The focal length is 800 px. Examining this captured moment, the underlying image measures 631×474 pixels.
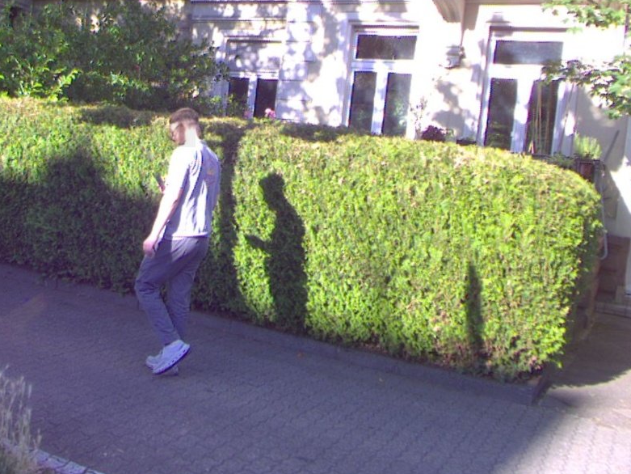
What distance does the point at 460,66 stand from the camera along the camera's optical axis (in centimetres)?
1228

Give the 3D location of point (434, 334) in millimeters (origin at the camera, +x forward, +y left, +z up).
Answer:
(6314, -862, -698)

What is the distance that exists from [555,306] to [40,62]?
6.89 meters

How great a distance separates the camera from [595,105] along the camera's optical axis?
1167 centimetres

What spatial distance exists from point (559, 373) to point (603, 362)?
1.14m

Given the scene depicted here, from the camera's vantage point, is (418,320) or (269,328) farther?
(269,328)

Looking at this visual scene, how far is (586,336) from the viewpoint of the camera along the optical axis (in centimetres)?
965

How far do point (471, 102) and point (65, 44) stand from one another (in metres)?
5.99

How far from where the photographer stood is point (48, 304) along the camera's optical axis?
718 centimetres

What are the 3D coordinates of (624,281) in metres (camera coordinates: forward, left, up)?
(11.58, -4.04, -0.54)

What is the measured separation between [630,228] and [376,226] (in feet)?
21.5

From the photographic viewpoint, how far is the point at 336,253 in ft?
20.8

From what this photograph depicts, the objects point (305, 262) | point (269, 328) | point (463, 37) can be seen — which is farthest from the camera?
point (463, 37)

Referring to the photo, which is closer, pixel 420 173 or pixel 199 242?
pixel 199 242

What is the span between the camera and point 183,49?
13.9 meters

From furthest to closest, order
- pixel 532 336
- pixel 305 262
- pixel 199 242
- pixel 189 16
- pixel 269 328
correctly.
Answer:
pixel 189 16
pixel 269 328
pixel 305 262
pixel 532 336
pixel 199 242

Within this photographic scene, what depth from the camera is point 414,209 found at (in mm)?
6105

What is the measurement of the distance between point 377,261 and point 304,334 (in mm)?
1060

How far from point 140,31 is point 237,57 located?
1.77m

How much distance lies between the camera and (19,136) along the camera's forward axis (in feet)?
24.4

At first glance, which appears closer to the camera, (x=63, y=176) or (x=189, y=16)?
(x=63, y=176)

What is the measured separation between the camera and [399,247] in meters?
6.17

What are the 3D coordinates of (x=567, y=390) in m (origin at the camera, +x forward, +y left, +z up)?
(6.85, -1.96, -1.16)
